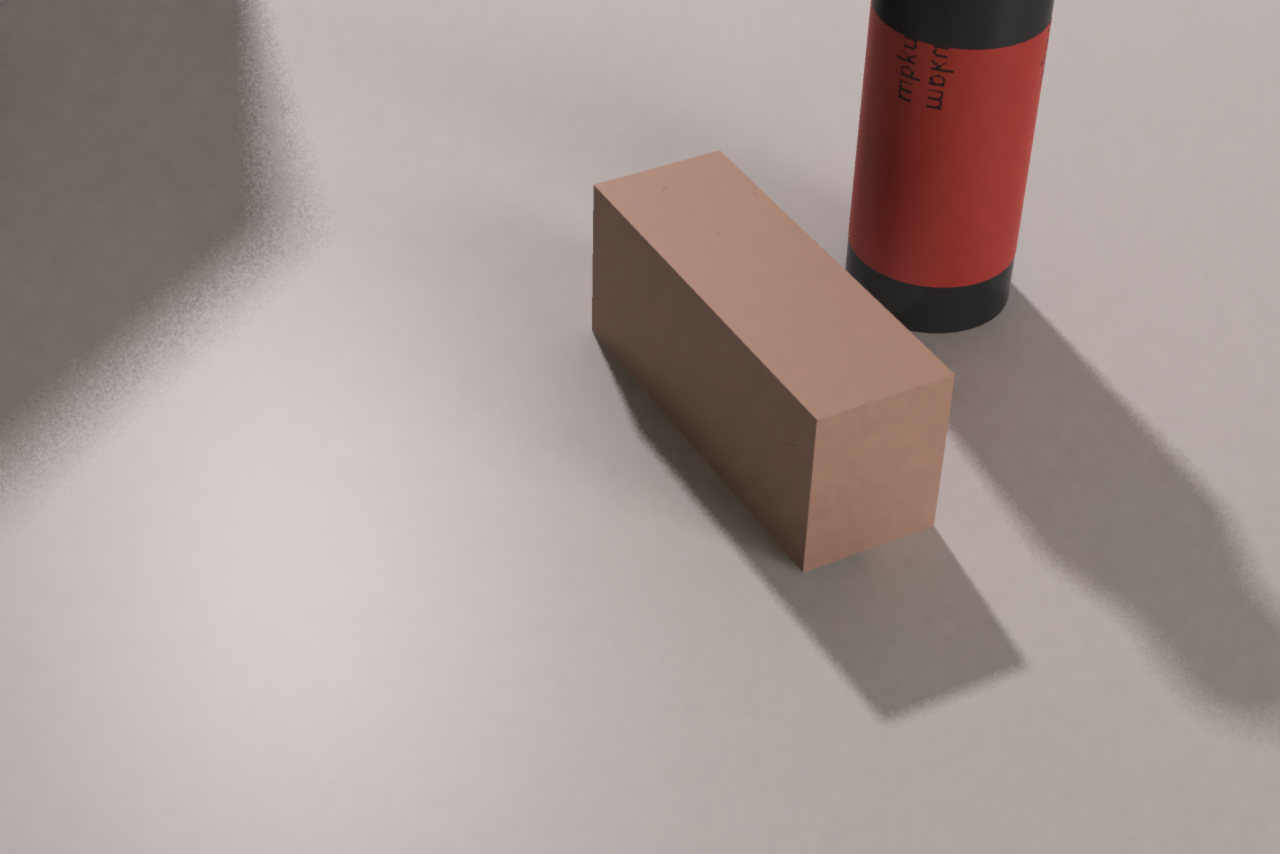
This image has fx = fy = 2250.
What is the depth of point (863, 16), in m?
0.73
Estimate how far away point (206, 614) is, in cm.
50.8
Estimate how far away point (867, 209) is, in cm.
58.7
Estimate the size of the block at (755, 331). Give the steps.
Actual size ≈ 11.8 cm
Opposite edges: (621, 177), (925, 527)
Apparent size = √((925 − 621)² + (527 − 177)²) = 464 px
